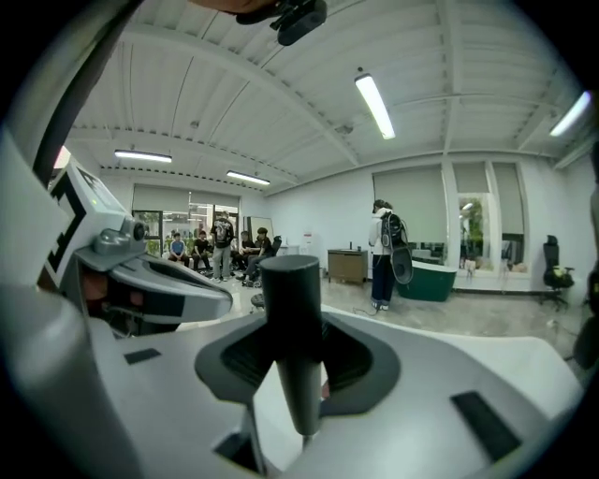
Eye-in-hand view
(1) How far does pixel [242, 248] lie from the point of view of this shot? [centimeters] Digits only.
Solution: 387.2
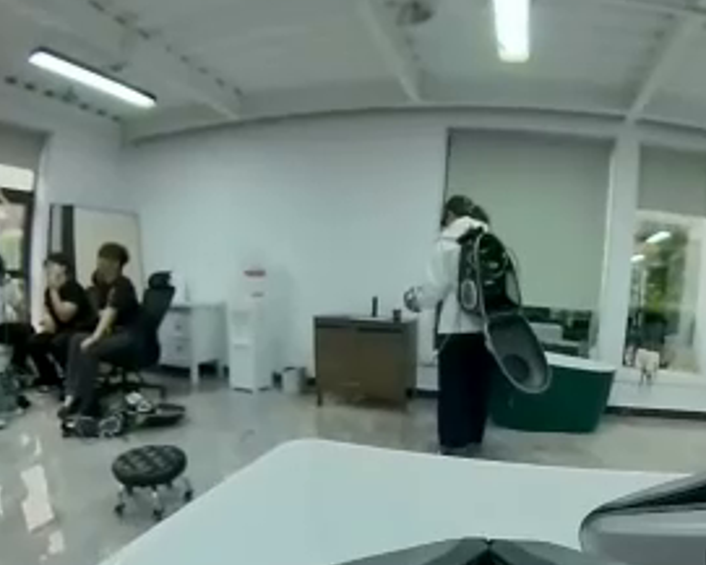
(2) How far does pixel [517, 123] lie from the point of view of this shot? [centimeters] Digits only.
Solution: 335.9
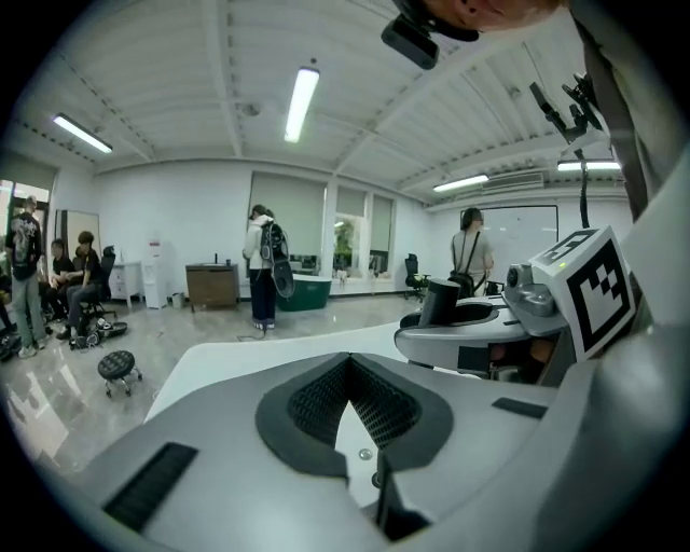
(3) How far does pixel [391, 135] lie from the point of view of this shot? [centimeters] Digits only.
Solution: 203.0
